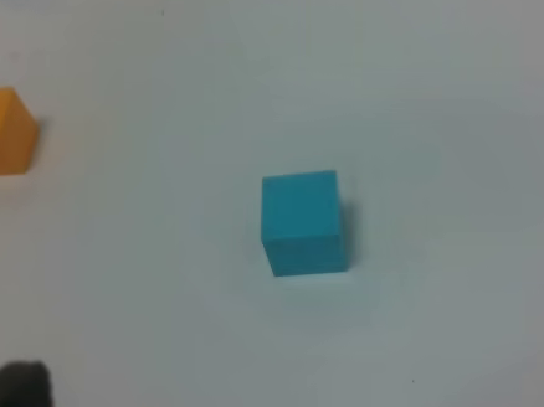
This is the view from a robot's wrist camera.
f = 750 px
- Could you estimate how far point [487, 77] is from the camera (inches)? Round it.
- Depth: 19 in.
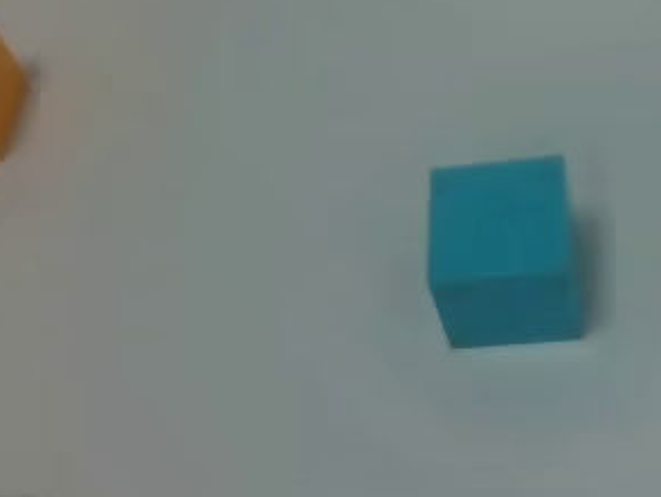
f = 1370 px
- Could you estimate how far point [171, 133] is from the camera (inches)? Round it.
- Depth: 19 in.
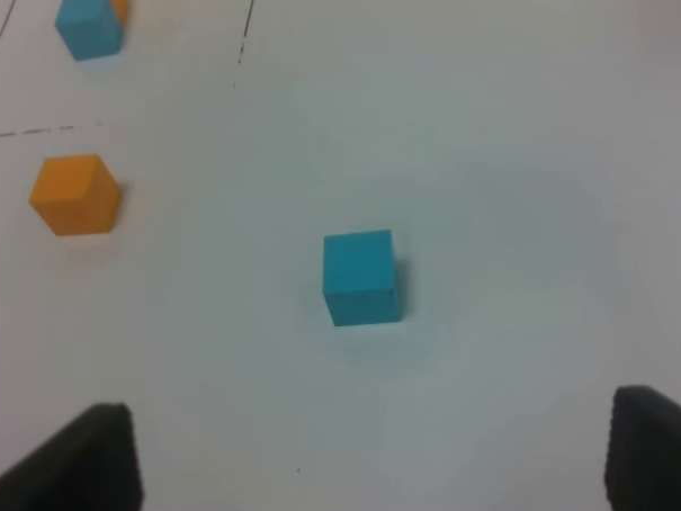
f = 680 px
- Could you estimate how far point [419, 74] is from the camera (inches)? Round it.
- Depth: 21 in.
